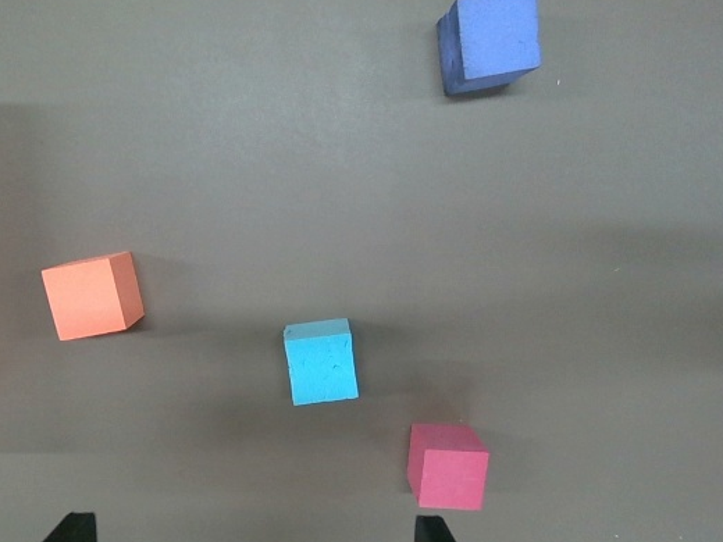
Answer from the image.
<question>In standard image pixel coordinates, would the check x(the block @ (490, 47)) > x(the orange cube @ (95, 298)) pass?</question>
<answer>yes</answer>
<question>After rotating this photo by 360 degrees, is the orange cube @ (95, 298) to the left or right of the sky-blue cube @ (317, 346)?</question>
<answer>left</answer>
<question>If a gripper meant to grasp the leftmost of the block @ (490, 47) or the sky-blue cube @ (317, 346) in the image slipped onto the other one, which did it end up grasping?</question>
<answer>the block</answer>
